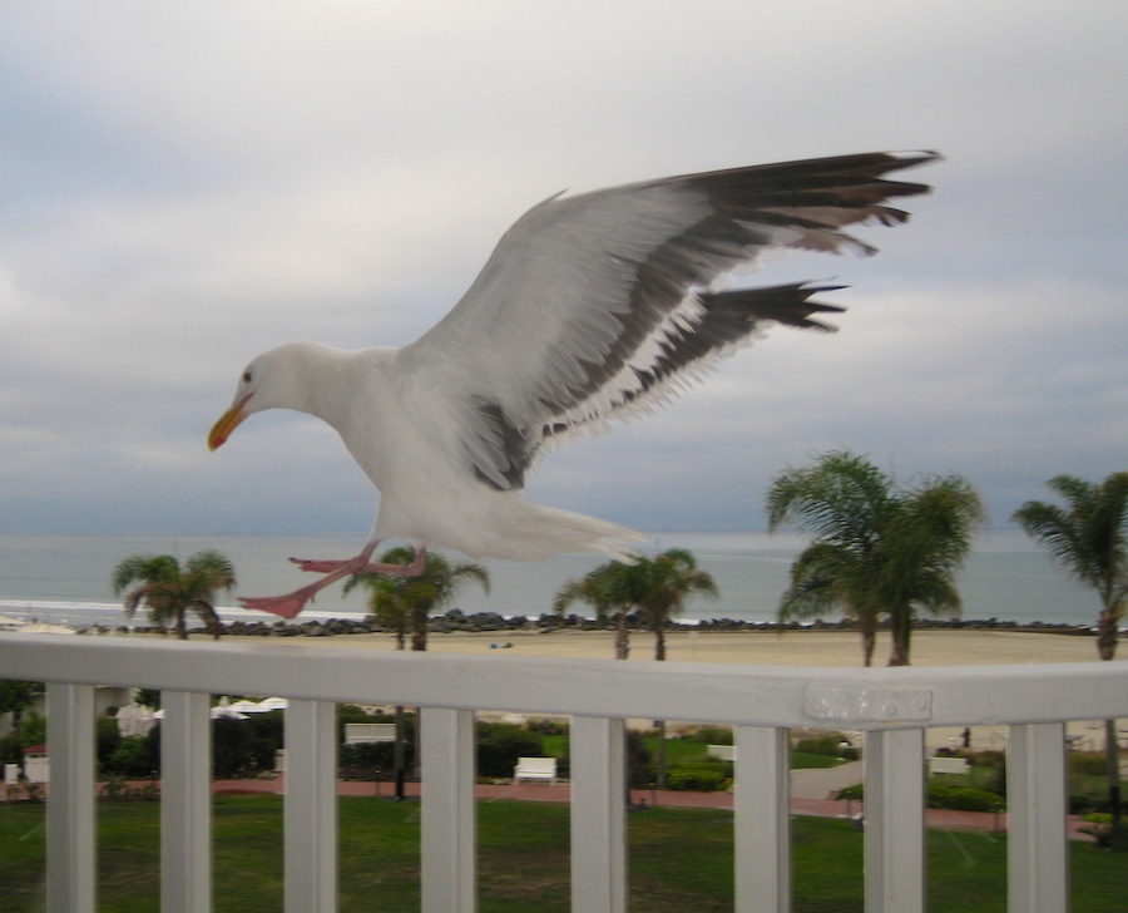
The seagull appears at a camera distance of 124 cm.
